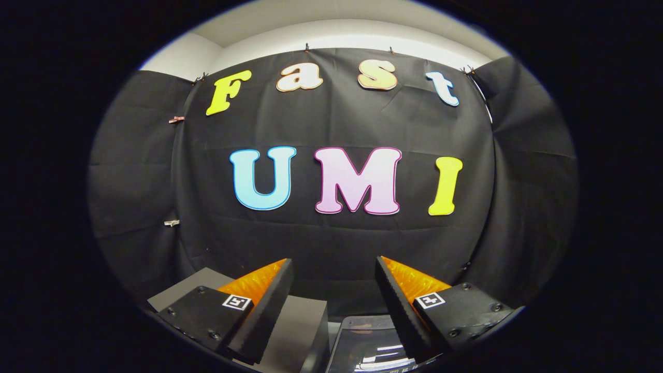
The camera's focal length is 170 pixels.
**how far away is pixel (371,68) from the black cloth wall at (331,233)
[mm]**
964 mm

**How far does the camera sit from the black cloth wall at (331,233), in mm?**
700 mm

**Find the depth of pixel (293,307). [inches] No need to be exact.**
11 in

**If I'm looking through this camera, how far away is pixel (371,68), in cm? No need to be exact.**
63 cm

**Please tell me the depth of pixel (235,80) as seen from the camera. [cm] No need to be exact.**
63 cm

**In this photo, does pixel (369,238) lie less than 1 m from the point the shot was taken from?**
yep

